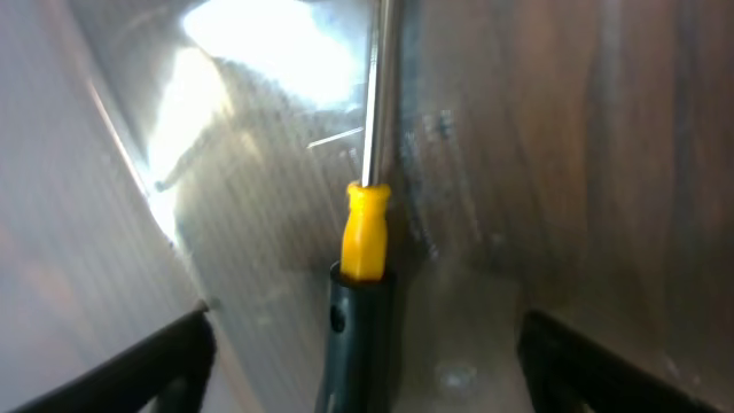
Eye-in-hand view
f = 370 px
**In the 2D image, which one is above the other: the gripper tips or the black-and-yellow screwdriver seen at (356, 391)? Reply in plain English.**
The gripper tips appear above the black-and-yellow screwdriver seen at (356, 391) in the 2D image.

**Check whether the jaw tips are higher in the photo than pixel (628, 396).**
Yes.

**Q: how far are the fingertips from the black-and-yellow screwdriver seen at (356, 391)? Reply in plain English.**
The straight-line distance between the gripper tips and the black-and-yellow screwdriver seen at (356, 391) is 2.0 cm.

